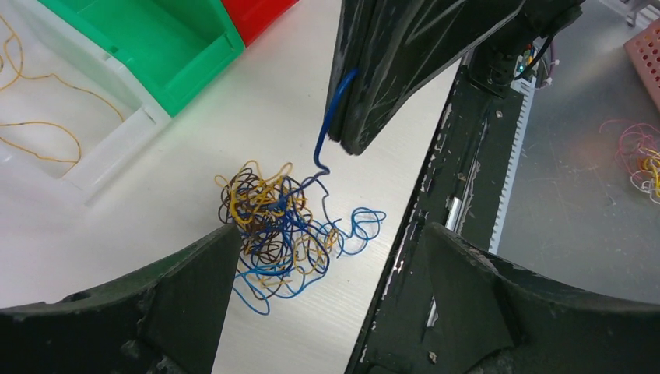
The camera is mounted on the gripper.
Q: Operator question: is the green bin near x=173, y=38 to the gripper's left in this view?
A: Yes
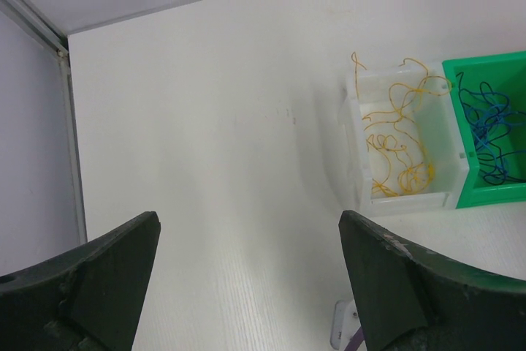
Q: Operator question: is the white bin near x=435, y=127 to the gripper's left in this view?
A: No
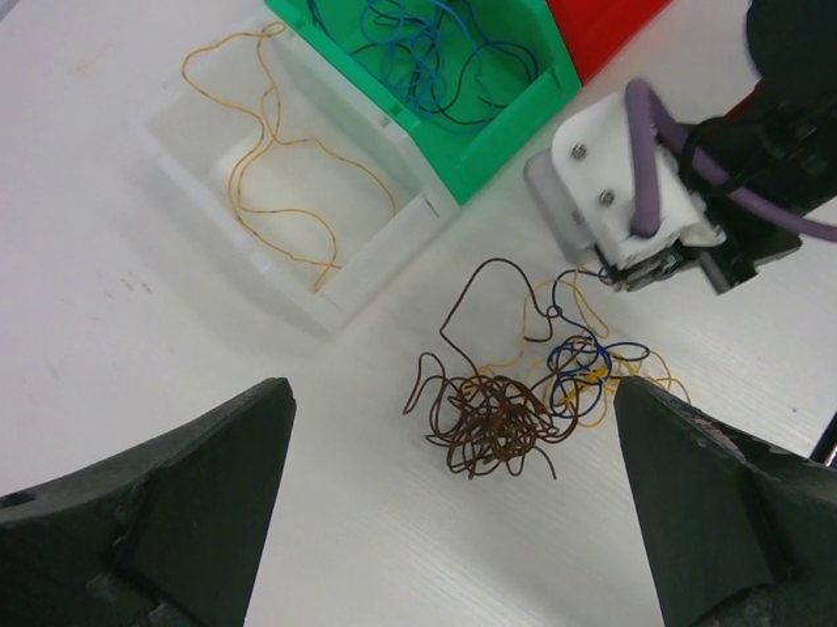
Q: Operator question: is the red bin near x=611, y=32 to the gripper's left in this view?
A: No
